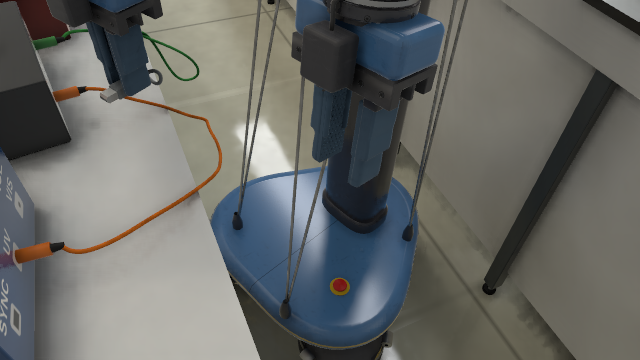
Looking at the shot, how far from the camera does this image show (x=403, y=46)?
0.290m

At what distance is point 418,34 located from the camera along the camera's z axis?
0.297 metres

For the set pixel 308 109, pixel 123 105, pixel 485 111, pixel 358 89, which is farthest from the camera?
pixel 308 109

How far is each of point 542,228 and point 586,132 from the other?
30.1 centimetres

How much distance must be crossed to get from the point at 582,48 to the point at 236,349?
0.871 m

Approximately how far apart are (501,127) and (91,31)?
1.031 meters

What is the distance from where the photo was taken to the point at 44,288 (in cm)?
43.3

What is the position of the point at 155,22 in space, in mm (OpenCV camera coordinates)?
(-827, -792, 2460)

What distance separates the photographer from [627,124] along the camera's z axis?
0.920 m

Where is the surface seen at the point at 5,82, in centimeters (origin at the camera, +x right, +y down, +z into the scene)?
(-31.7, -9.8, 49.3)

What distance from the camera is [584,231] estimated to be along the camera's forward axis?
1086mm

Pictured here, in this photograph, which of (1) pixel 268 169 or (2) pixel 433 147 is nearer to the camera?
(2) pixel 433 147

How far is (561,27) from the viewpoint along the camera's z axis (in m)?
0.964

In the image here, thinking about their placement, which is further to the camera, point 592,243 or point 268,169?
point 268,169

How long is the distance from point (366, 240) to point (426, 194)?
0.558m

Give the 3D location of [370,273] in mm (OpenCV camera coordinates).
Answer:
(123, 228, 1193)

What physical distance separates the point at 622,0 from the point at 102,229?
91.7cm

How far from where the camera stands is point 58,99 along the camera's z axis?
1.801 ft

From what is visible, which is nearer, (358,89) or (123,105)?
(358,89)

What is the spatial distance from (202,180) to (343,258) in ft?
2.409

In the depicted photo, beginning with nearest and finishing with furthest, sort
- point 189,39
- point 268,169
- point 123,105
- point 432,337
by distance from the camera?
1. point 123,105
2. point 432,337
3. point 268,169
4. point 189,39

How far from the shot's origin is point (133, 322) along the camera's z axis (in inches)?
16.32

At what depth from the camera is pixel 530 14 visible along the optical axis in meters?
1.026
